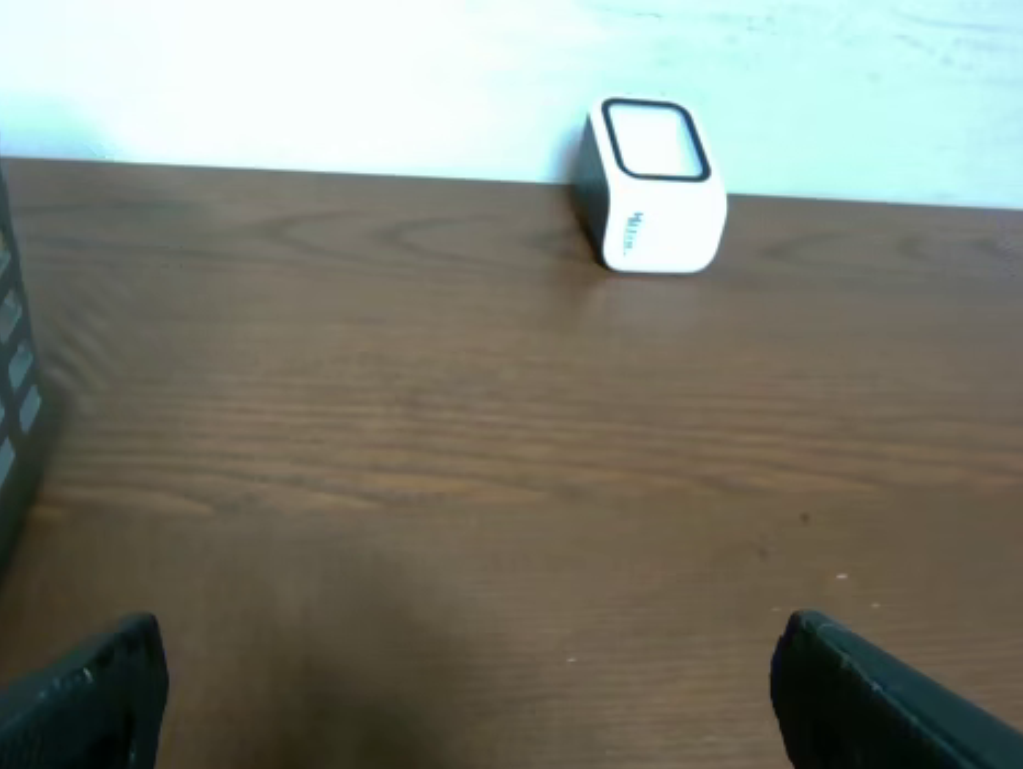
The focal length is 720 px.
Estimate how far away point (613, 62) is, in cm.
55.4
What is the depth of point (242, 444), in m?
0.352
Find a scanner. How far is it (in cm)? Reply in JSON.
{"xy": [655, 187], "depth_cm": 48.4}
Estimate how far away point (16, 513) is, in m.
0.288
